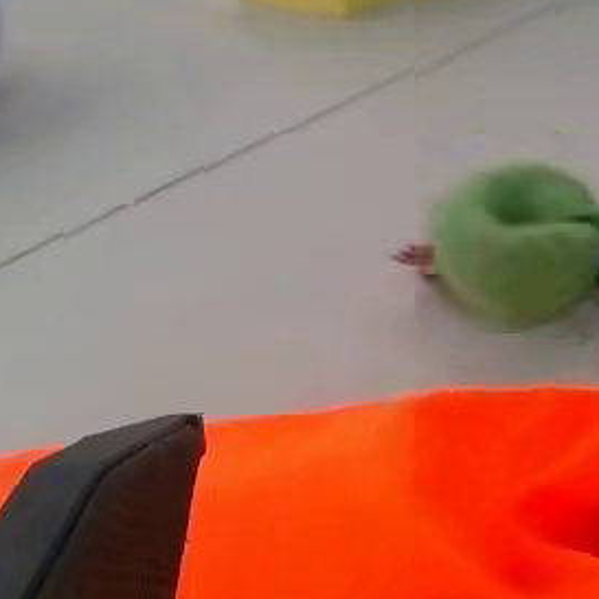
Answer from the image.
Prompt: For a two-finger grasp, how wide is the fabric located at (x=525, y=242) (cm)? Just the number.
Response: 4.9

Prompt: depth from camera for the fabric located at (x=525, y=242)
Measure in cm. Just the number.
Response: 23.0

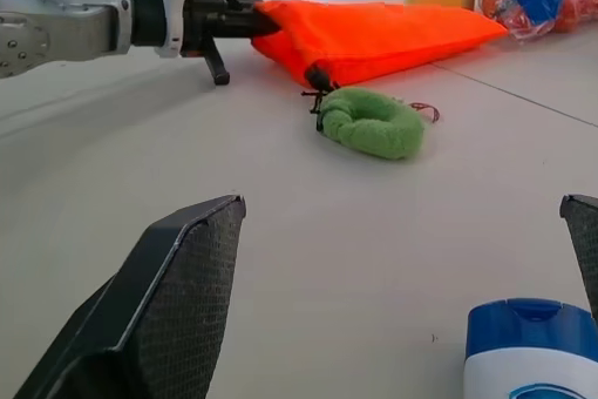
Prompt: depth from camera for the fabric located at (x=359, y=42)
Measure in cm. Just the number.
Response: 36.9

